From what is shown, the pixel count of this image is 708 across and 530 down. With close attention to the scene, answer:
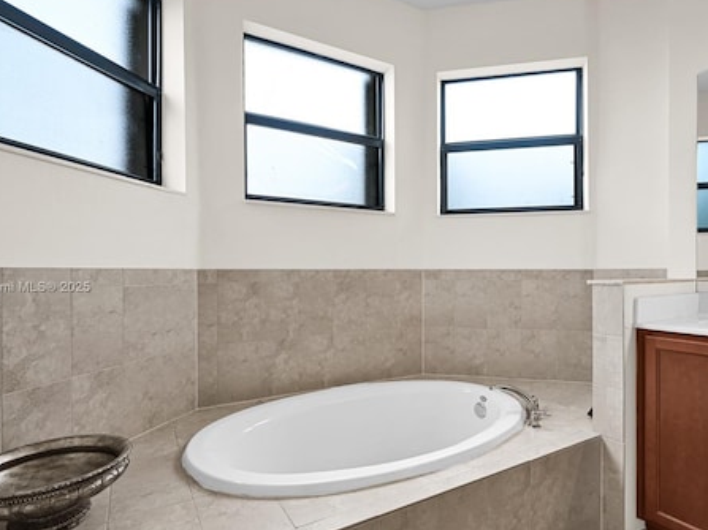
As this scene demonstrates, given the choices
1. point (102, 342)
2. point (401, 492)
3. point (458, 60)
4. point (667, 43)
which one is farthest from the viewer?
point (458, 60)

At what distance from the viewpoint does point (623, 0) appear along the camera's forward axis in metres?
2.39

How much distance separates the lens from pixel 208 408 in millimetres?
2219

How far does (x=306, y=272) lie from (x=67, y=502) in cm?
153

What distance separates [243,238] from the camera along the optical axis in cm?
234

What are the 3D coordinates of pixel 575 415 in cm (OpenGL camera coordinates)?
(101, -68, -188)

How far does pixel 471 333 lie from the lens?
2.72m

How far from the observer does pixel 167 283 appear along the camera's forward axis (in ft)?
6.82

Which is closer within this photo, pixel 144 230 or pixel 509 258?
pixel 144 230

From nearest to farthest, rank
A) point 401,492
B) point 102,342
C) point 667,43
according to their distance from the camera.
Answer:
point 401,492
point 102,342
point 667,43

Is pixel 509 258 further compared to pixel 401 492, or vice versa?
pixel 509 258

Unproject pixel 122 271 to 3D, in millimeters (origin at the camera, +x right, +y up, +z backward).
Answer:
(-915, -31, -1866)

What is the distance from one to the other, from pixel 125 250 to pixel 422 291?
1664mm

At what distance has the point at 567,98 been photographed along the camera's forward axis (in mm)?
2693

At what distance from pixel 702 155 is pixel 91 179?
2.61m

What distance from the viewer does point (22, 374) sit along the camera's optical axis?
1.50 metres

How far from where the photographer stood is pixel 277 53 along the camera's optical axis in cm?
260

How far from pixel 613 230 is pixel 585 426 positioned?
47.9 inches

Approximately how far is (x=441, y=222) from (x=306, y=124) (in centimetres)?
101

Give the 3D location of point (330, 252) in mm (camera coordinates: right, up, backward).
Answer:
(-123, 67, -2550)

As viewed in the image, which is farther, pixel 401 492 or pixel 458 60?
pixel 458 60

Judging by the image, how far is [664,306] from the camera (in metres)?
1.70

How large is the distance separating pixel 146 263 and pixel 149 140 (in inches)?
24.6
